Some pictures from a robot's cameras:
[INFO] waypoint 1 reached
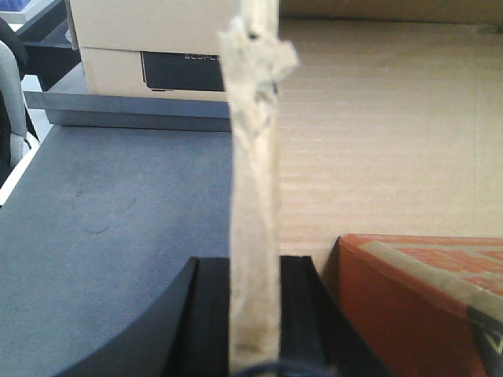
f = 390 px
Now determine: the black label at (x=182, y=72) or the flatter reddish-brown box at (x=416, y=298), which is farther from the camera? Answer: The black label is the more distant one.
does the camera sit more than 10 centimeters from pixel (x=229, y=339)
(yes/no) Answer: No
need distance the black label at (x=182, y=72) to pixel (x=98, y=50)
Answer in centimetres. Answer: That's roughly 15.9 centimeters.
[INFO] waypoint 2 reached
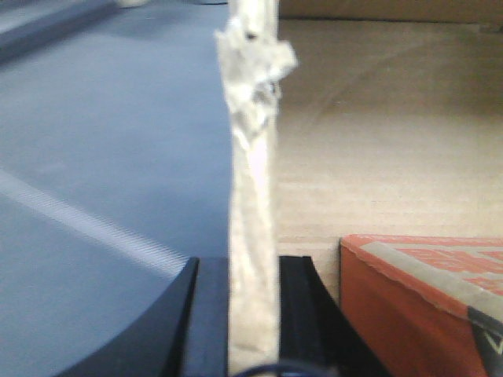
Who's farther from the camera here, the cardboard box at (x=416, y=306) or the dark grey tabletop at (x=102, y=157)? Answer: The dark grey tabletop is further away.
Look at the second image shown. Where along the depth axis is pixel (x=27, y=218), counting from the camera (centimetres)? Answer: Depth: 56.9 centimeters.
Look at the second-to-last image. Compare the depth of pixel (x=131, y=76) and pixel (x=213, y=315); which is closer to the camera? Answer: Pixel (x=213, y=315) is closer.
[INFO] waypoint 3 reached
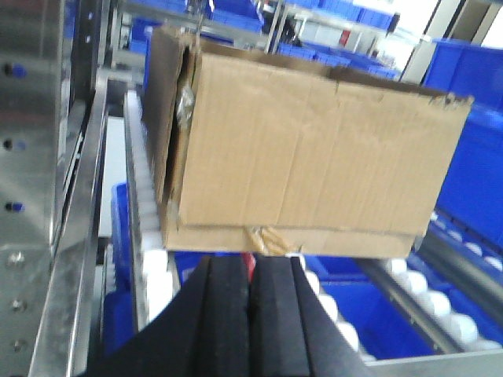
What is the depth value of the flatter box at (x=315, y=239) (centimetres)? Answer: About 42.1 centimeters.
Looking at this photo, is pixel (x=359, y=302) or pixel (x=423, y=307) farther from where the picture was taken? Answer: Probably pixel (x=359, y=302).
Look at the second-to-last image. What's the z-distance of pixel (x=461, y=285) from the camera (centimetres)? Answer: About 14.7 centimeters from the camera.
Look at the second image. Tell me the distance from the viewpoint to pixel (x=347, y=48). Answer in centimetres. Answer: About 26.1 centimeters.
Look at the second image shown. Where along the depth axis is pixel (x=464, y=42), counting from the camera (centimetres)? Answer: About 27.3 centimeters from the camera.
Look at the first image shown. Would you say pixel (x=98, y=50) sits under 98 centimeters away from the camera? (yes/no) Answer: Yes
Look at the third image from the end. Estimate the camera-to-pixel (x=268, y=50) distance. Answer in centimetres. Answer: It's 7.4 centimeters away.
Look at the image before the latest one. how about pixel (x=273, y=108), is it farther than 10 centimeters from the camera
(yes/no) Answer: No
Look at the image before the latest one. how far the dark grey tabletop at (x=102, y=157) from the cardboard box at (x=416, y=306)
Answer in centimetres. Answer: Best guess: 62.7 centimeters.
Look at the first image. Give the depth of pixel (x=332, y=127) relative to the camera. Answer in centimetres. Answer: Pixel (x=332, y=127) sits about 25.6 centimeters away.
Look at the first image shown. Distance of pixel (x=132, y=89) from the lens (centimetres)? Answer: Roughly 78.6 centimeters.
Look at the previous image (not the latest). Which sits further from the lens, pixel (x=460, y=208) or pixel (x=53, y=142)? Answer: Pixel (x=53, y=142).
